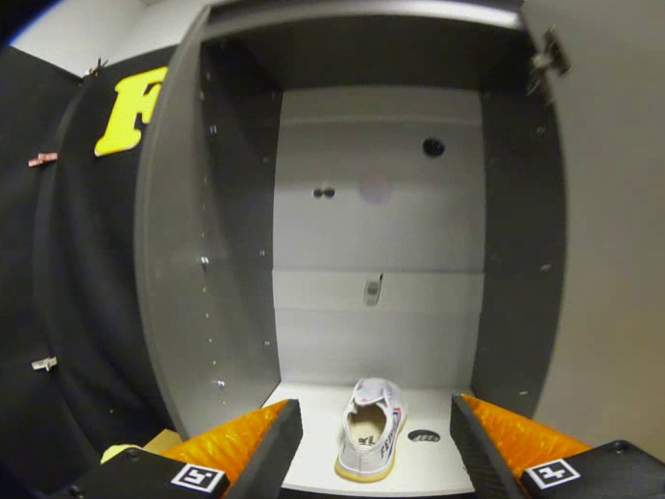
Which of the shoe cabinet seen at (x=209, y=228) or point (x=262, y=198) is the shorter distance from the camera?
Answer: The shoe cabinet seen at (x=209, y=228)
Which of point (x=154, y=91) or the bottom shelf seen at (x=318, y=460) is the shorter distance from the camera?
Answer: The bottom shelf seen at (x=318, y=460)
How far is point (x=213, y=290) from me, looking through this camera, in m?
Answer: Approx. 0.330 m
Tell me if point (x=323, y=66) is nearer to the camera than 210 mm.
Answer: No
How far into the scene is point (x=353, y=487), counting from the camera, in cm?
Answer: Approx. 23.2 cm
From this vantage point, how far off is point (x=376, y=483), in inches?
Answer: Approx. 9.4 in
